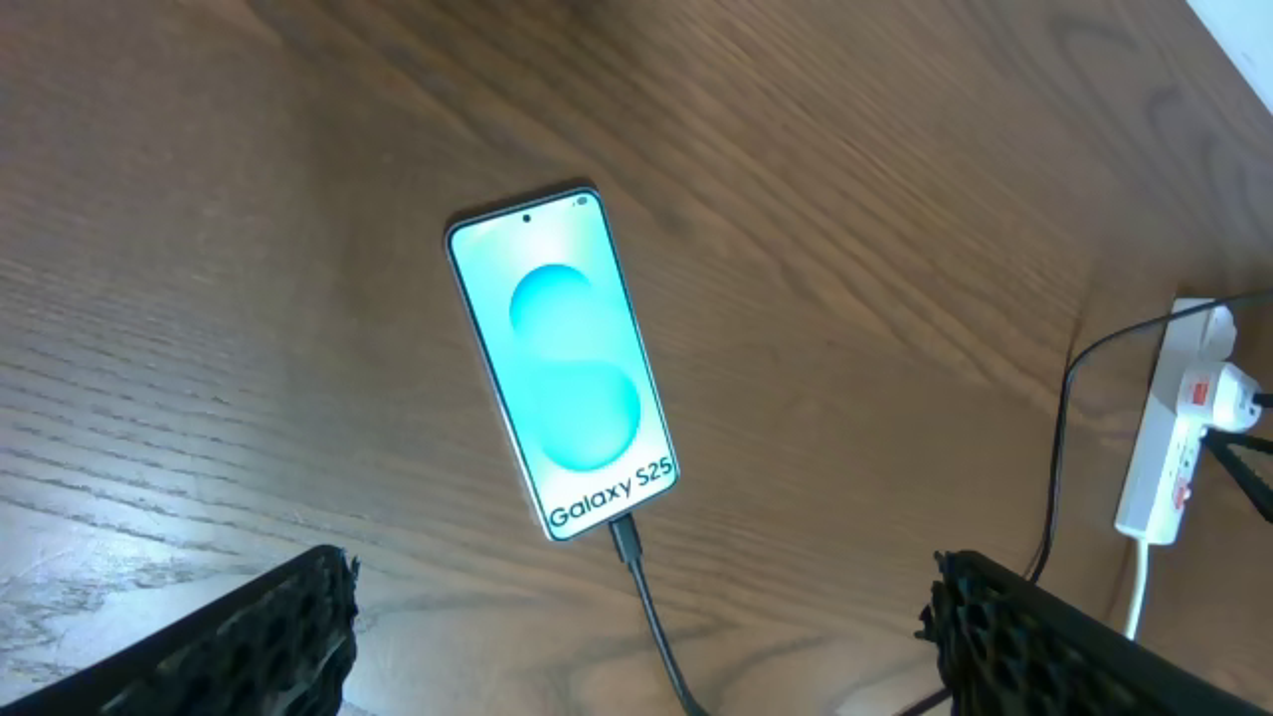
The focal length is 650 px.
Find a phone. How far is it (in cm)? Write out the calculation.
Pixel: (532, 249)
Edge pixels: (516, 203), (620, 512)
Size in pixels = sqrt((620 - 516)^2 + (512 - 203)^2) = 326 px
Real size: about 14.4 cm
Depth = focal length * real size / size in pixels = 650 * 14.4 / 326 = 28.7 cm
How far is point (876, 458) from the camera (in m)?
0.390
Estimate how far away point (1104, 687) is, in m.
0.061
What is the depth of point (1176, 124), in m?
0.522
